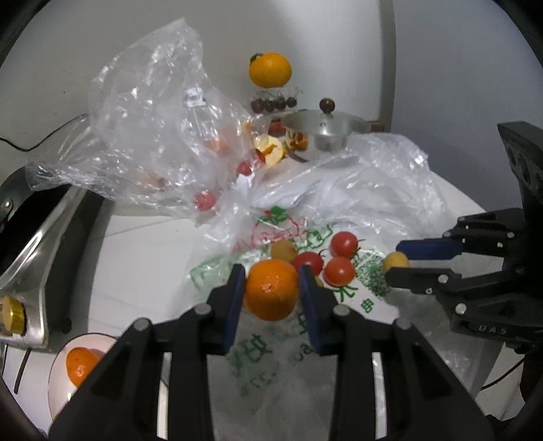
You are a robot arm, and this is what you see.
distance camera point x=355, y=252 roughly 19.0 centimeters
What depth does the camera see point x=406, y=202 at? roughly 20.4 centimeters
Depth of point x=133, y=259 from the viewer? roughly 22.0 centimeters
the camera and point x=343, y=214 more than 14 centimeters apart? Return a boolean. true
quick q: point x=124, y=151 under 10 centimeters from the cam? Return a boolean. false
